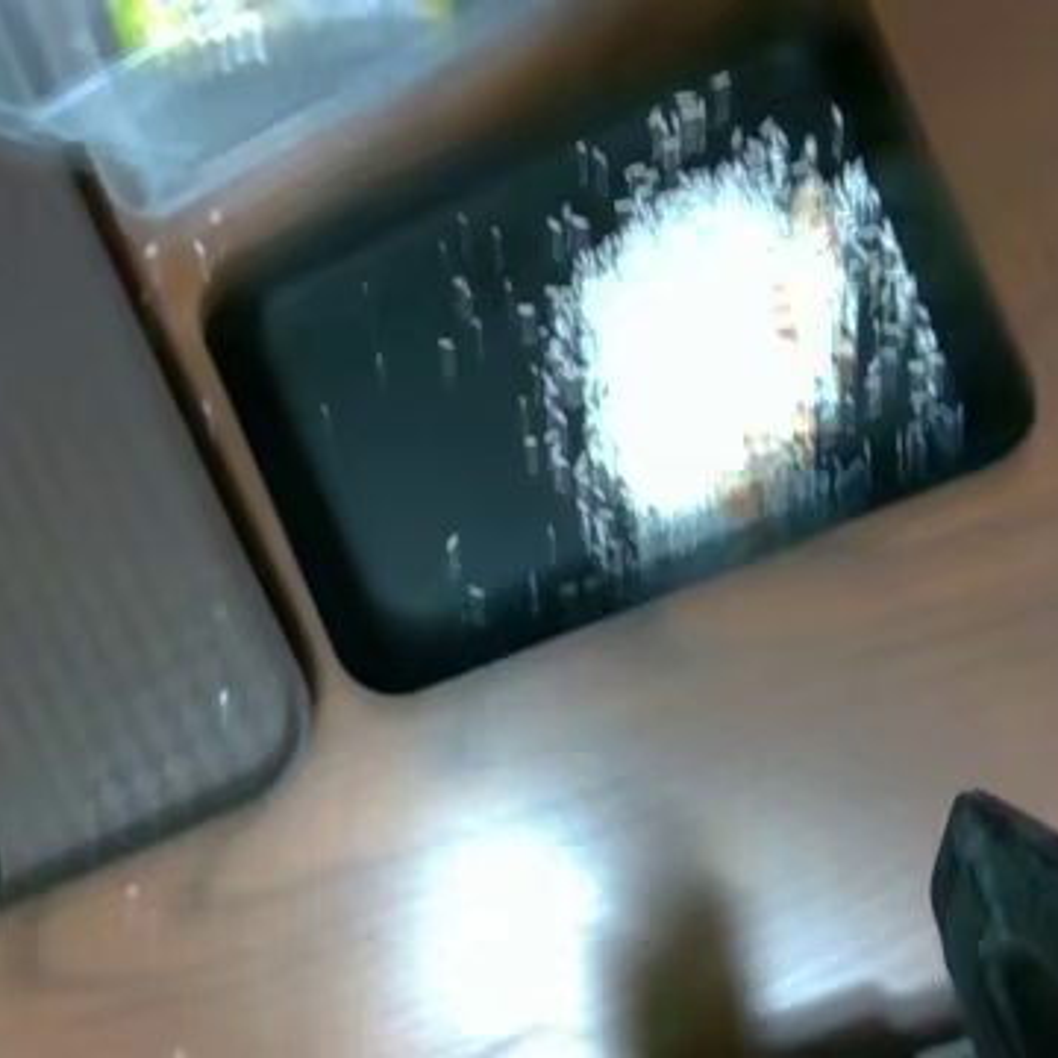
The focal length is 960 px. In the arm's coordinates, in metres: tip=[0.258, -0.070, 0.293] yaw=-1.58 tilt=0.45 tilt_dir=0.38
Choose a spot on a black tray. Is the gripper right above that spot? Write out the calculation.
Black tray: pixel (433, 515)
Spot straight below the gripper: (588, 600)
Error right in the image ≈ -0.065 m
Error up in the image ≈ 0.034 m
Image right, in the arm's axes = (cos(yaw), sin(yaw)) = (cos(-1.58), sin(-1.58)) = (-0.009, -1.000)
Image up, in the arm's axes = (-sin(yaw), cos(yaw)) = (1.000, -0.009)
Move = error right × image right + error up × image up = -0.065 × (-0.009, -1.000) + 0.034 × (1.000, -0.009) = (0.035, 0.065) m
Target = tip + move = (0.258, -0.070) + (0.035, 0.065) = (0.293, -0.005) m
Distance to move = √(0.035² + 0.065²) = 0.074 m
Lined up (within 0.02 m)? 0.074 ≥ 0.02, so no
